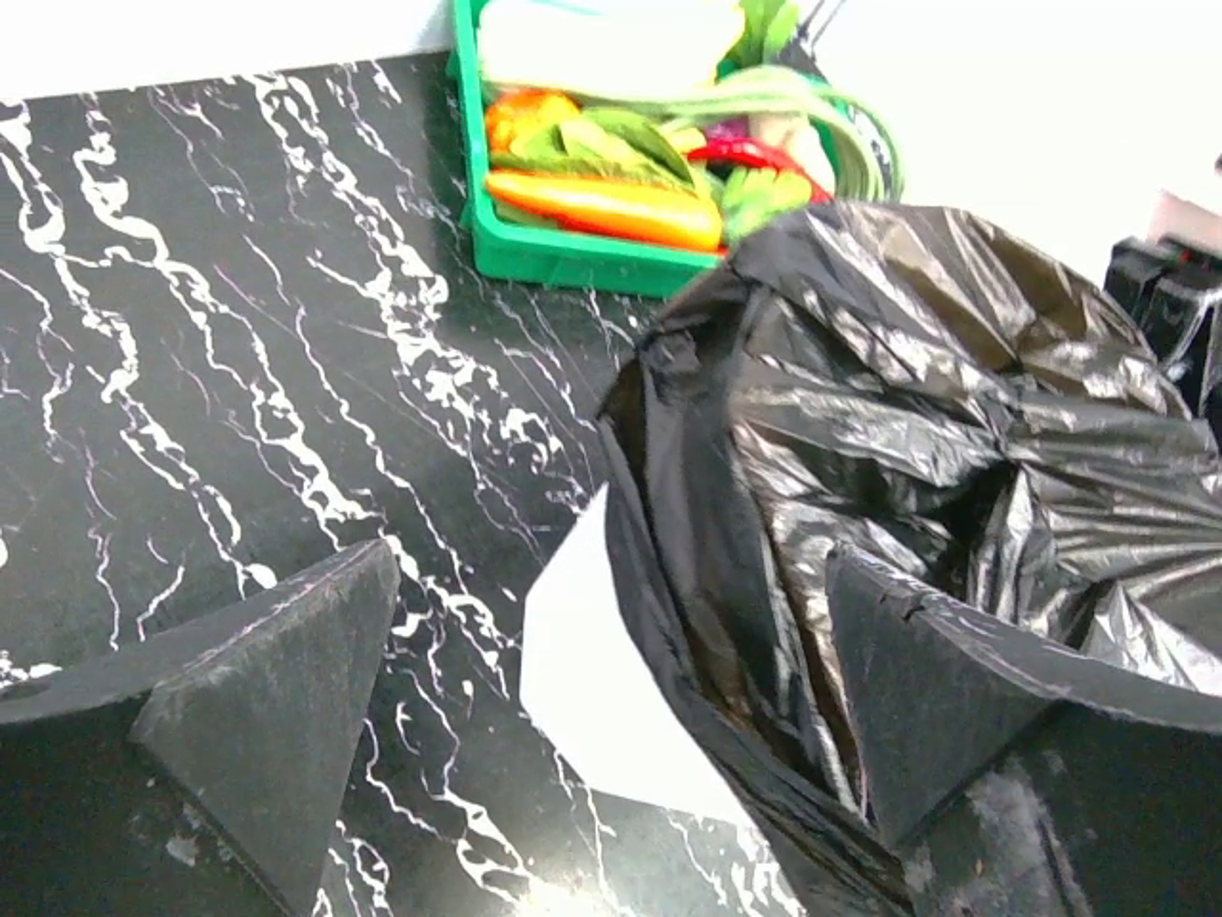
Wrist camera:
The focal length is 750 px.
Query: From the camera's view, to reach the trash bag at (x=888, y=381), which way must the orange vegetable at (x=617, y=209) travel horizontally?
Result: right
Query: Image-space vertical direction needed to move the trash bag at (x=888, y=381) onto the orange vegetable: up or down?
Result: up
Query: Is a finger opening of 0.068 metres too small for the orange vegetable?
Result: no
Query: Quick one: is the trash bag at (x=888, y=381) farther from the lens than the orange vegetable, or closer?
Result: closer
